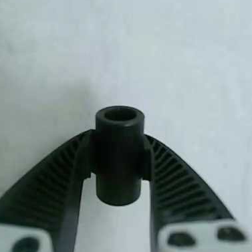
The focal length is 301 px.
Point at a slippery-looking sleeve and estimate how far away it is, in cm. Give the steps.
Position in the image: (119, 125)
Opposite edges: (121, 106), (121, 205)
Span in the image = 205 - 106 = 99 px
Real span ≈ 4.0 cm
Distance = focal length * real span / span in the image = 301 * 4.0 / 99 = 12.2 cm
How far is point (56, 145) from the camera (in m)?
0.14
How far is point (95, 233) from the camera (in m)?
0.14
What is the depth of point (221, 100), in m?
0.16
